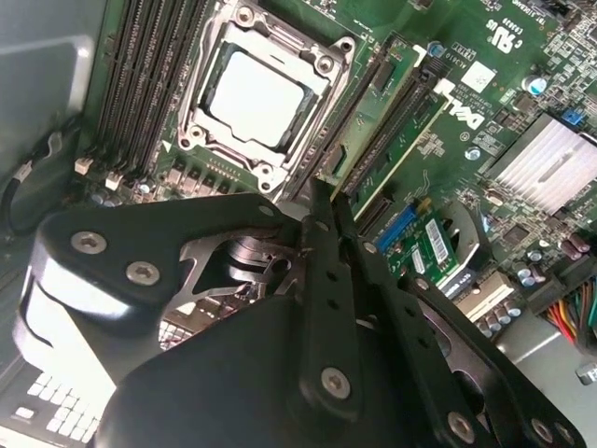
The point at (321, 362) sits 6.8 cm from the camera.
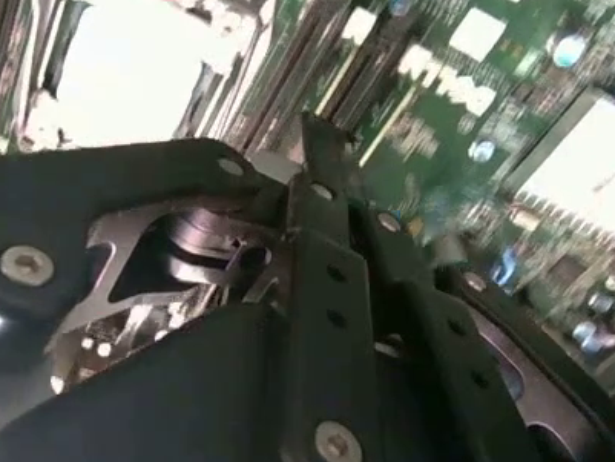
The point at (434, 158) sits 22.1 cm from the camera.
